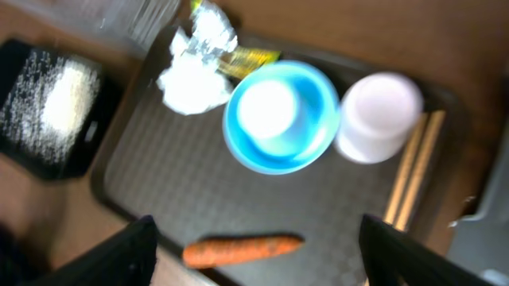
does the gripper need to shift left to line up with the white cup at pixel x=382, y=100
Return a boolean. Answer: false
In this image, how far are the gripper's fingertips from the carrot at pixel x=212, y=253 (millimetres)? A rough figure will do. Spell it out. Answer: two hundred eleven millimetres
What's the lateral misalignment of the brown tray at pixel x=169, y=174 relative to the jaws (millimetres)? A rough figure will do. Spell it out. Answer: left by one hundred fourteen millimetres
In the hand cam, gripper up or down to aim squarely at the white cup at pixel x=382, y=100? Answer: up
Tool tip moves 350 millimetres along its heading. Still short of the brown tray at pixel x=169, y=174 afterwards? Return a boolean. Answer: false
